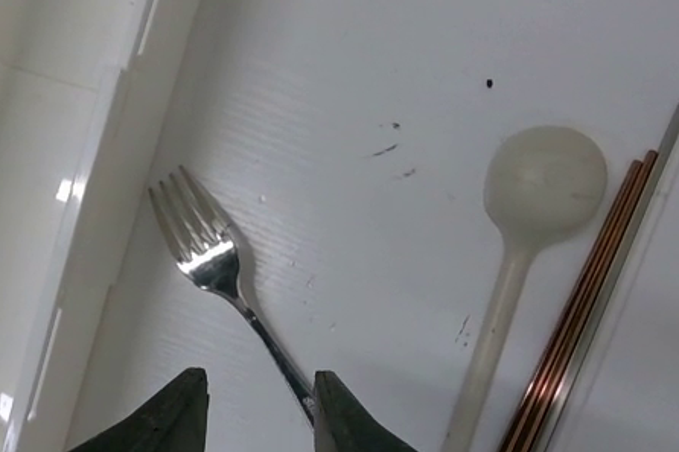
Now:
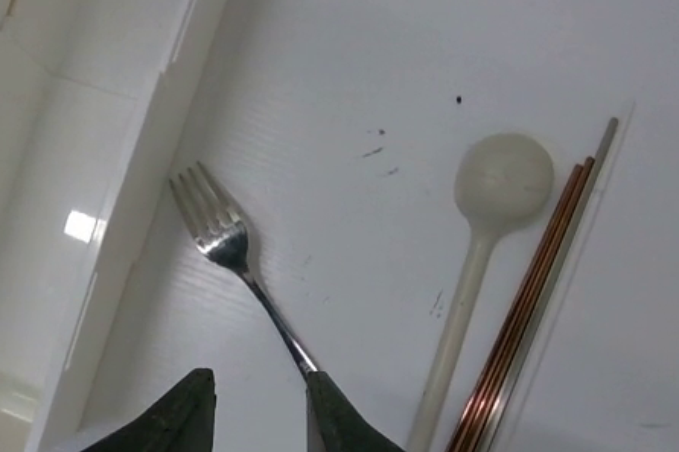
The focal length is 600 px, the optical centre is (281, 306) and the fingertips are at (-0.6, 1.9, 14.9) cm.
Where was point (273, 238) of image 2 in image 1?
[270, 254]
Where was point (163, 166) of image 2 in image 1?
[140, 172]
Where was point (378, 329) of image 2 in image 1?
[394, 360]
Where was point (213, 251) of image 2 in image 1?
[199, 273]
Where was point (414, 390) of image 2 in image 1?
[437, 430]
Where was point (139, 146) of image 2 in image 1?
[104, 147]
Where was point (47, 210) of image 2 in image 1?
[11, 224]
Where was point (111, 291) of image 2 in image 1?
[86, 321]
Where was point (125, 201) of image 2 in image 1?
[93, 211]
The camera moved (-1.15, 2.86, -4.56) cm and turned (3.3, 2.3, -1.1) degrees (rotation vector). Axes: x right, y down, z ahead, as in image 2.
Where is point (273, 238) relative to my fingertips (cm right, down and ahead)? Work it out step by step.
Match in image 1: (270, 254)
Lens distortion: small
With the camera's turn undone = (270, 254) rotated by (-3.3, -2.3, 1.1) degrees = (247, 288)
Shift in y = 288 − 238 = 50 px
Pixels from centre = 288 − 306 = -18 px
Depth = (focal length × move down − pixels from centre × move ahead) ÷ shift = (600 × 2.86 − (-18) × (-4.56)) ÷ 50 = (1716 − 82.08) ÷ 50 = 1633.92 ÷ 50 = 32.7 cm
Right of the camera = (x − centre x) × depth ÷ focal length = (273 − 281) × 32.7 ÷ 600 = -0.4 cm
Down from the camera = (y − centre y) × depth ÷ focal length = (238 − 306) × 32.7 ÷ 600 = -3.7 cm
Offset = (right, down, depth) − fingertips = (-0.4, -3.7, 32.7) − (-0.6, 1.9, 14.9) = (0.2, -5.6, 17.8) cm
Is that point where the fingertips would close? no
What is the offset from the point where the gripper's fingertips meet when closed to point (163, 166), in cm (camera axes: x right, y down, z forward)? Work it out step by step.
Match in image 1: (140, 172)
Lens distortion: small
With the camera's turn undone = (140, 172) rotated by (-3.3, -2.3, 1.1) degrees = (118, 204)
Shift in x = 118 − 163 = -45 px
Pixels from centre = 118 − 281 = -163 px
Depth = (focal length × move right − pixels from centre × move ahead) ÷ shift = (600 × (-1.15) − (-163) × (-4.56)) ÷ (-45) = (-690 − 743.28) ÷ (-45) = -1433.28 ÷ (-45) = 31.9 cm
Right of the camera = (x − centre x) × depth ÷ focal length = (163 − 281) × 31.9 ÷ 600 = -6.3 cm
Down from the camera = (y − centre y) × depth ÷ focal length = (166 − 306) × 31.9 ÷ 600 = -7.4 cm
Offset = (right, down, depth) − fingertips = (-6.3, -7.4, 31.9) − (-0.6, 1.9, 14.9) = (-5.7, -9.3, 17.0) cm
Is that point where the fingertips would close? no
